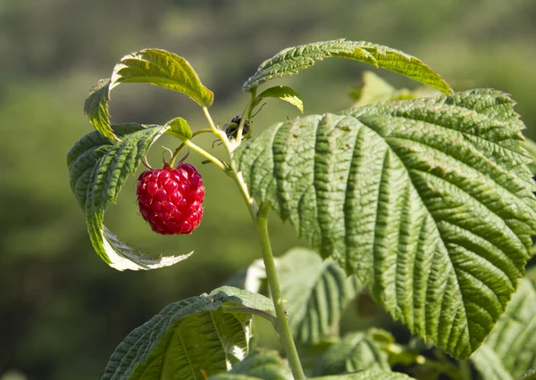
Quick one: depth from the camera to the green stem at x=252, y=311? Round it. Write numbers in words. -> Thirty-one centimetres
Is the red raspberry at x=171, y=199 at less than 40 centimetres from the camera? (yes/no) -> Yes
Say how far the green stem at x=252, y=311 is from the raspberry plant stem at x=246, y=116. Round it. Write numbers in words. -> Six centimetres
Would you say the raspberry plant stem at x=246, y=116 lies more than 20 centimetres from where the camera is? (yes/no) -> Yes
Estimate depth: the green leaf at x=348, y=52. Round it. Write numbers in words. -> Twenty-nine centimetres
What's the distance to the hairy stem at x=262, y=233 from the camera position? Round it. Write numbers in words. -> Twenty-eight centimetres
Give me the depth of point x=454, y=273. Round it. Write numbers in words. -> Twenty-six centimetres
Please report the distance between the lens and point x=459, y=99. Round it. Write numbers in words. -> Twenty-eight centimetres
